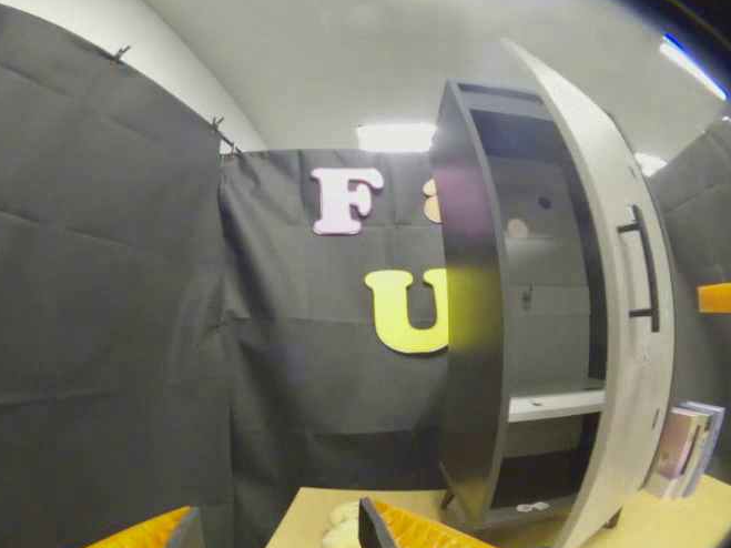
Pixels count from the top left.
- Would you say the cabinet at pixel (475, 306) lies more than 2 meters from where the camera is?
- No.
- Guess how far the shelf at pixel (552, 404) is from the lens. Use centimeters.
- 53.6 centimeters from the camera.
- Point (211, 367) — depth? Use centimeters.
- I'd estimate 102.7 centimeters.
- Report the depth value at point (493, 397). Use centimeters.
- It's about 51.8 centimeters away.
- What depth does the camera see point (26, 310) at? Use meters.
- Its depth is about 0.444 meters.
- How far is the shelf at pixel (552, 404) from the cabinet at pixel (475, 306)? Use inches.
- Approximately 9.9 inches.
